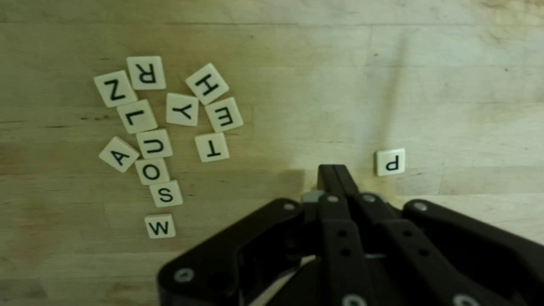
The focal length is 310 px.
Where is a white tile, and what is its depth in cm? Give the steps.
Pixel: (146, 70)
Edges: (129, 73), (163, 72)
Span in pixels = √((163 - 129)² + (73 - 72)²) = 34 px
True span ≈ 1.9 cm
Depth = focal length × true span / span in pixels = 310 × 1.9 / 34 = 17.3 cm
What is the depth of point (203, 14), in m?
0.17
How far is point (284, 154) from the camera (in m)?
0.21
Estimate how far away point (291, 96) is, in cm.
19.3
